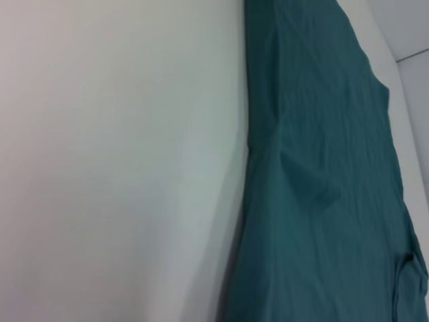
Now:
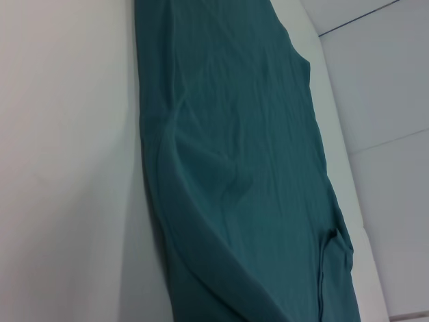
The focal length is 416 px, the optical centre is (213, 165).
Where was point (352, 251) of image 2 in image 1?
[427, 276]
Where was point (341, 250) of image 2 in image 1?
[416, 274]
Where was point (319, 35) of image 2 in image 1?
[396, 61]
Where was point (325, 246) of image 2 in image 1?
[401, 268]
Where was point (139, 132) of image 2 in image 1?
[248, 141]
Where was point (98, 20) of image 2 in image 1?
[222, 46]
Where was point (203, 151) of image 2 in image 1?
[299, 162]
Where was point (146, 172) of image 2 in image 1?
[255, 175]
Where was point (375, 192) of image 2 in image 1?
out of view
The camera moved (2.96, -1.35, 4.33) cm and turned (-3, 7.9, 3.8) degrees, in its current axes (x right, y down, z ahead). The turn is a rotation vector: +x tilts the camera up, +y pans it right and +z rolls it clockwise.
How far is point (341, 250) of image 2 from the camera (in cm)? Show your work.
Same point in image 1: (416, 274)
Lens distortion: small
Without the rotation = (416, 274) rotated by (3, -7.9, -3.8) degrees = (353, 235)
Parallax in y = 235 − 250 = -15 px
Pixels from centre = 235 − 165 = 70 px
Depth = (focal length × move down − pixels from centre × move ahead) / parallax = (416 × (-1.35) − 70 × 4.33) / (-15) = (-561.6 − 303.1) / (-15) = -864.7 / (-15) = 57.6 cm
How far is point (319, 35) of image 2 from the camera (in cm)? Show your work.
Same point in image 1: (396, 61)
Lens distortion: small
Without the rotation = (396, 61) rotated by (3, -7.9, -3.8) degrees = (326, 33)
Parallax in x = 326 − 319 = 7 px, too small to triangulate
Depth ≈ 113.7 cm
